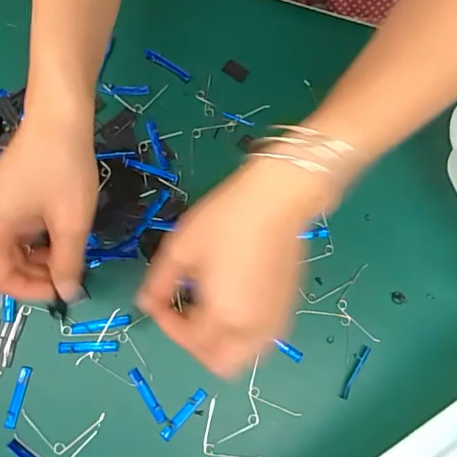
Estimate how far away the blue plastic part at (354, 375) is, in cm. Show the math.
Edges: (367, 345), (341, 398)
Actual size: about 4.5 cm
Apparent size = sqrt((367 - 341)^2 + (398 - 345)^2) = 59 px
Focal length: about 470 px
Distance from the camera = focal length * actual size / apparent size = 470 * 4.5 / 59 = 35.8 cm
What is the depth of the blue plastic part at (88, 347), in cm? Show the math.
Edges: (57, 348), (119, 346)
Actual size: about 4.7 cm
Apparent size = sqrt((119 - 57)^2 + (348 - 346)^2) = 62 px
Distance from the camera = focal length * actual size / apparent size = 470 * 4.7 / 62 = 35.6 cm
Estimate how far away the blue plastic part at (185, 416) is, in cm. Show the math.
Edges: (205, 391), (162, 438)
Actual size: about 4.7 cm
Apparent size = sqrt((205 - 162)^2 + (438 - 391)^2) = 64 px
Distance from the camera = focal length * actual size / apparent size = 470 * 4.7 / 64 = 34.5 cm
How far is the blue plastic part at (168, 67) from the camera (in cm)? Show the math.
Edges: (144, 51), (191, 79)
Actual size: about 4.7 cm
Apparent size = sqrt((191 - 144)^2 + (79 - 51)^2) = 55 px
Distance from the camera = focal length * actual size / apparent size = 470 * 4.7 / 55 = 40.2 cm
